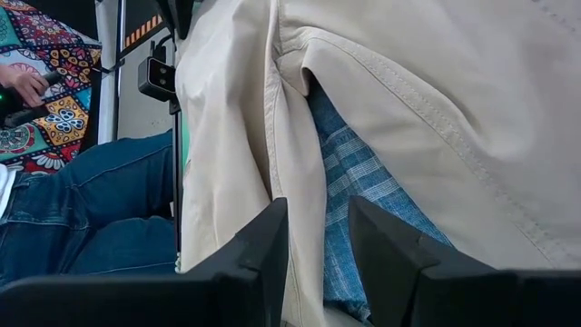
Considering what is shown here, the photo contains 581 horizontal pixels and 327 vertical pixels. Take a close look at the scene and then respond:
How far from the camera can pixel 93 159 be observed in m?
0.673

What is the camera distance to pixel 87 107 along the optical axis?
2265 millimetres

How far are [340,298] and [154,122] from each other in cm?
209.3

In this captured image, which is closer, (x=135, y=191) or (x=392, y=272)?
(x=392, y=272)

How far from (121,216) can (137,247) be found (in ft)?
0.341

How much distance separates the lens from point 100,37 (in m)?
2.519

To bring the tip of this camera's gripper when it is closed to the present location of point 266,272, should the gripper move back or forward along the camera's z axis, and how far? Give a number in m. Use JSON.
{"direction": "back", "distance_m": 0.044}

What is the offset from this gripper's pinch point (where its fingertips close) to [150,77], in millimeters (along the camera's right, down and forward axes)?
(-193, -133, 282)

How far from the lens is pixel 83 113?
7.262 feet

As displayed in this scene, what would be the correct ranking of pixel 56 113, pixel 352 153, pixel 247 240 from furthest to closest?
pixel 56 113 > pixel 352 153 > pixel 247 240

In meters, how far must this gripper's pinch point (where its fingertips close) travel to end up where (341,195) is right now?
0.095

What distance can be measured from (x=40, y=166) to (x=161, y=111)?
81.6cm

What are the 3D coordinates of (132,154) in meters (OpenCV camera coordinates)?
(-0.354, -0.019, 0.668)

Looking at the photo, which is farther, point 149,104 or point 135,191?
point 149,104

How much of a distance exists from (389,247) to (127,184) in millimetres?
695

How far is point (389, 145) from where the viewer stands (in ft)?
0.572

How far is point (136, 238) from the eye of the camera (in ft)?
2.007

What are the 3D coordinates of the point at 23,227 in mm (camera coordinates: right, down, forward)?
(-512, 125, 564)

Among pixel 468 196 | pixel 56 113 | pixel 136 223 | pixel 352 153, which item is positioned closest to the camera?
pixel 468 196

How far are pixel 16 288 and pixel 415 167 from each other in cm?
17.3

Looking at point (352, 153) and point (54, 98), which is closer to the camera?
point (352, 153)

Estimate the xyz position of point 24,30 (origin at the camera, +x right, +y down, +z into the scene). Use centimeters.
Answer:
(-181.7, -91.7, 201.1)

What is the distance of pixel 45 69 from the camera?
2062mm

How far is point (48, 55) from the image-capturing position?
6.905ft

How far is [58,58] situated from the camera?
216.0 centimetres

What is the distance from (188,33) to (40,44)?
2.409m

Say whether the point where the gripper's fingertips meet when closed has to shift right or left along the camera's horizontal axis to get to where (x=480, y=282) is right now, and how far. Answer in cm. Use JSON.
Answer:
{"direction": "right", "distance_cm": 1.9}
